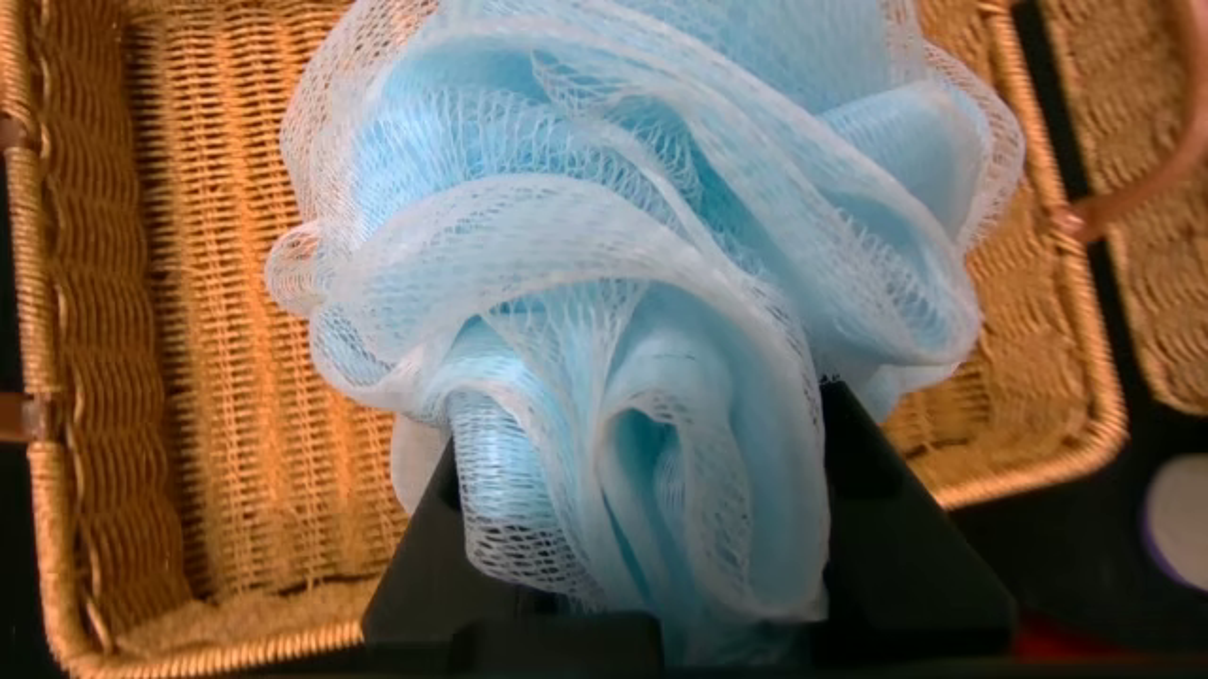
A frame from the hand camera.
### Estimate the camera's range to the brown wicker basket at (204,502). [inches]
10.5 in

